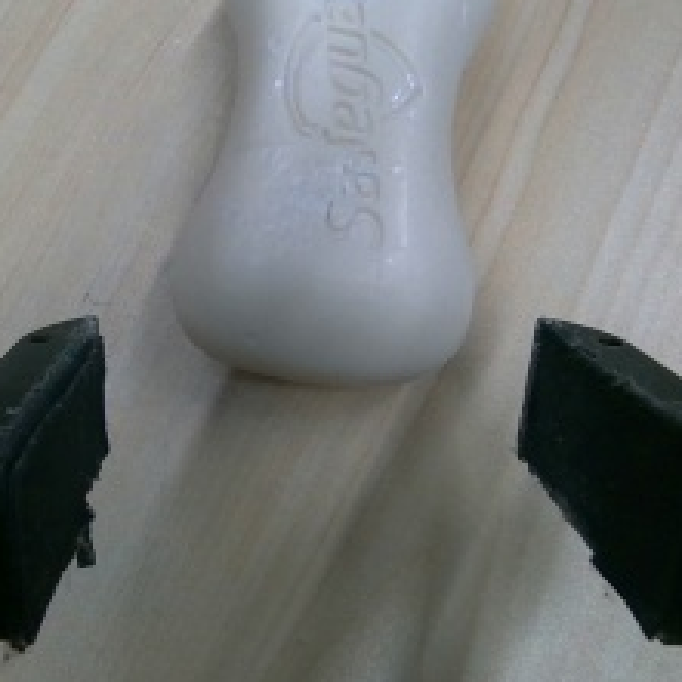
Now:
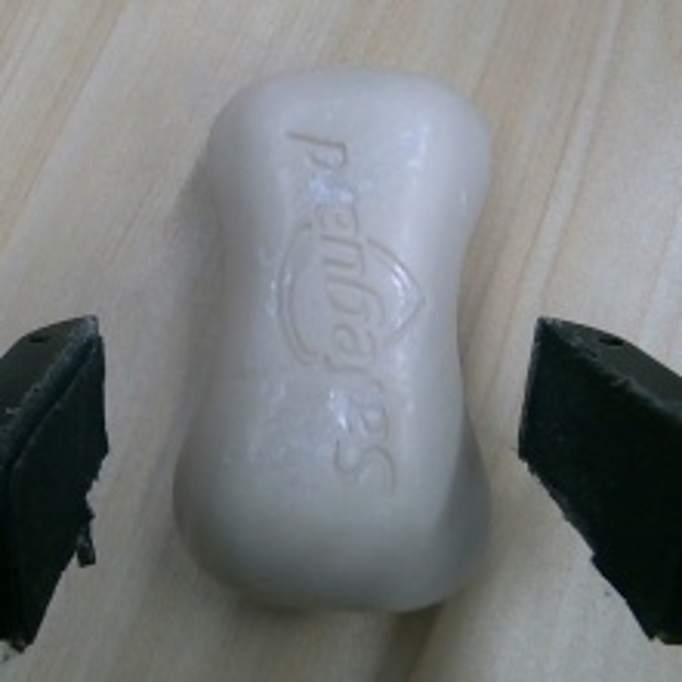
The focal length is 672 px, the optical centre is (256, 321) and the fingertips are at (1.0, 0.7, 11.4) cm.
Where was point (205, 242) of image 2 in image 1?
[219, 77]
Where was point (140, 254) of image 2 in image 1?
[157, 87]
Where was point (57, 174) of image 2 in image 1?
[83, 13]
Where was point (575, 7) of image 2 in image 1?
out of view
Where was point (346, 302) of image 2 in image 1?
[348, 84]
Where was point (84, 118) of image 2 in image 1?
out of view
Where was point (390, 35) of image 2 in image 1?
out of view
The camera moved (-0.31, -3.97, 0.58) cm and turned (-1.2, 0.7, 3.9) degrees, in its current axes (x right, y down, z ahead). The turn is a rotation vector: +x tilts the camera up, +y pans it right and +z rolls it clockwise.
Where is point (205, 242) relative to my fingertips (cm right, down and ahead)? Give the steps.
Same point in image 1: (219, 77)
Lens distortion: small
With the camera's turn undone = (219, 77) rotated by (1.2, -0.7, -3.9) degrees = (193, 64)
Shift in y = 64 − 242 = -178 px
Pixels from centre = 64 − 321 = -257 px
Depth = (focal length × move down − pixels from centre × move ahead) ÷ shift = (672 × (-3.97) − (-257) × 0.58) ÷ (-178) = (-2667.84 − (-149.06)) ÷ (-178) = -2518.78 ÷ (-178) = 14.2 cm
Right of the camera = (x − centre x) × depth ÷ focal length = (205 − 256) × 14.2 ÷ 672 = -1.1 cm
Down from the camera = (y − centre y) × depth ÷ focal length = (242 − 321) × 14.2 ÷ 672 = -1.7 cm
From the fingertips = (right, down, depth) − fingertips = (-1.1, -1.7, 14.2) − (1.0, 0.7, 11.4) = (-2.1, -2.4, 2.8) cm
If I closed now, would that point be between the fingertips? no
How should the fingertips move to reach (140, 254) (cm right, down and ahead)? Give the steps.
Same point in image 1: (157, 87)
Lens distortion: small
With the camera's turn undone = (157, 87) rotated by (1.2, -0.7, -3.9) degrees = (131, 78)
Shift in y = 78 − 254 = -176 px
Pixels from centre = 78 − 321 = -243 px
Depth = (focal length × move down − pixels from centre × move ahead) ÷ shift = (672 × (-3.97) − (-243) × 0.58) ÷ (-176) = (-2667.84 − (-140.94)) ÷ (-176) = -2526.9 ÷ (-176) = 14.4 cm
Right of the camera = (x − centre x) × depth ÷ focal length = (140 − 256) × 14.4 ÷ 672 = -2.5 cm
Down from the camera = (y − centre y) × depth ÷ focal length = (254 − 321) × 14.4 ÷ 672 = -1.4 cm
From the fingertips = (right, down, depth) − fingertips = (-2.5, -1.4, 14.4) − (1.0, 0.7, 11.4) = (-3.5, -2.1, 3.0) cm
If I closed now, would that point be between the fingertips? no
